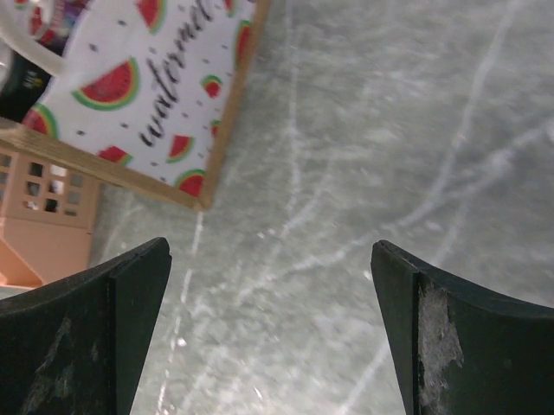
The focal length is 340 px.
What lateral correction lines the TCP up with the handle near x=20, y=41, in cm? left by 13 cm
Tell me whether the bag near x=137, y=105 is left or right of the end effector. left
The bag near x=137, y=105 is how far from the camera, in cm? approx. 23 cm
